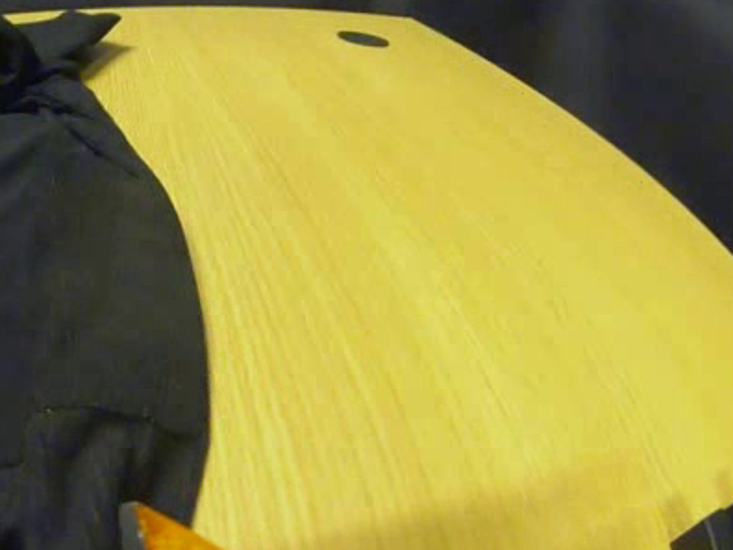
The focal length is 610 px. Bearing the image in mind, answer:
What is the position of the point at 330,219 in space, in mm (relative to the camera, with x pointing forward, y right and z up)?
(273, -16, 27)

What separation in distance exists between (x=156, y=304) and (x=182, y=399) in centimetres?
4.5

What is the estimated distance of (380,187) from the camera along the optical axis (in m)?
0.310

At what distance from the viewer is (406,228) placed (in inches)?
11.06

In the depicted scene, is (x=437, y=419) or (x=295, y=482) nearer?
(x=295, y=482)

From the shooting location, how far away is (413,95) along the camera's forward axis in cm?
46.0

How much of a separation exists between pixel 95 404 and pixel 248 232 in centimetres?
11.8

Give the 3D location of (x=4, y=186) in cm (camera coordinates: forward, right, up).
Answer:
(23.9, -15.9, 4.9)

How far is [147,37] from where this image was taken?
20.03 inches

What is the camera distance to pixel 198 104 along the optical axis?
1.210 feet

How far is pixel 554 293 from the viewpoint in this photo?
26.6cm

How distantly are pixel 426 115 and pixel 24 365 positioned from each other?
340 millimetres

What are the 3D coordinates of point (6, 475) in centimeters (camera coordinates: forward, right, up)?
(13.1, -8.9, -6.0)

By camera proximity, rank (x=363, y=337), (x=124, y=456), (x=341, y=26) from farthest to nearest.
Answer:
(x=341, y=26) → (x=363, y=337) → (x=124, y=456)

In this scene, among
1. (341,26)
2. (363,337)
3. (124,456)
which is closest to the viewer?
(124,456)

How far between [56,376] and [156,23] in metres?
0.533

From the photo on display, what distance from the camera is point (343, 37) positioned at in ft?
1.950

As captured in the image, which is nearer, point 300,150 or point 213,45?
point 300,150

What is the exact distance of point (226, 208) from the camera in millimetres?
264

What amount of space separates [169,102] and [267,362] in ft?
0.824

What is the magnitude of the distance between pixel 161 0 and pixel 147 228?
63.5 centimetres

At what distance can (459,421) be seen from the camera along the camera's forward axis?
0.626 feet

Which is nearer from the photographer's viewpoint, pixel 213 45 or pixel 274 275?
pixel 274 275
